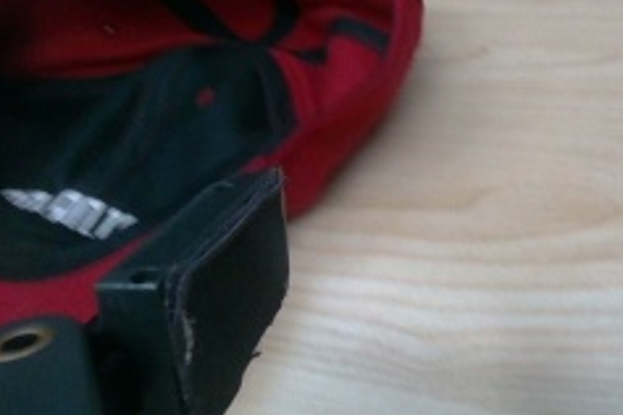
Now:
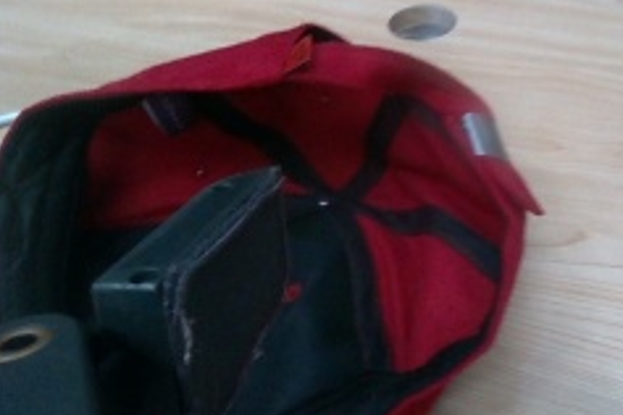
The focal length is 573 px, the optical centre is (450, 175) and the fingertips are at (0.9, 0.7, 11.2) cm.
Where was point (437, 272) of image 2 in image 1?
[342, 65]
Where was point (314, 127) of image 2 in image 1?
out of view
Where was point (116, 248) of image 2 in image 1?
[25, 95]
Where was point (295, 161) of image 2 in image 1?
[206, 19]
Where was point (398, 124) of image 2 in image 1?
out of view
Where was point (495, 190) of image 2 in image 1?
out of view
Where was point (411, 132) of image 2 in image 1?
out of view
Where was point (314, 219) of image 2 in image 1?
[225, 52]
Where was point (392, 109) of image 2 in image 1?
out of view
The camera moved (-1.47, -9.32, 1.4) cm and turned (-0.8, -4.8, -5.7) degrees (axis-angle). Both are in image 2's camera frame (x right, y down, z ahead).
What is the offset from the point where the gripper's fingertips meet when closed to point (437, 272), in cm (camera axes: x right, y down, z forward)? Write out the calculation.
In image 1: (342, 65)
Lens distortion: small
With the camera's turn undone = (342, 65) rotated by (0.8, 4.8, 5.7) degrees = (402, 50)
Disparity in y = 50 - 272 = -222 px
Pixels from centre = 50 - 175 = -125 px
Depth = (focal length × move down - pixels from centre × move ahead) / disparity = (573 × (-9.32) - (-125) × 1.4) / (-222) = (-5340.36 - (-175)) / (-222) = -5165.36 / (-222) = 23.3 cm
Right of the camera = (x - centre x) × depth / focal length = (437 - 450) × 23.3 / 573 = -0.5 cm
Down from the camera = (y - centre y) × depth / focal length = (272 - 175) × 23.3 / 573 = 3.9 cm
Offset = (right, down, depth) - fingertips = (-0.5, 3.9, 23.3) - (0.9, 0.7, 11.2) = (-1.4, 3.2, 12.1) cm
Would the fingertips close on that exact spot? no
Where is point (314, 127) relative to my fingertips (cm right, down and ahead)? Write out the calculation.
In image 1: out of view, so can't triangulate
Depth ≈ 29.2 cm
Right of the camera = (x - centre x) × depth / focal length = (314 - 450) × 29.2 / 573 = -6.9 cm
Down from the camera = (y - centre y) × depth / focal length = (127 - 175) × 29.2 / 573 = -2.4 cm
Offset = (right, down, depth) - fingertips = (-6.9, -2.4, 29.2) - (0.9, 0.7, 11.2) = (-7.8, -3.1, 18.0) cm
Would the fingertips close on that exact spot? no
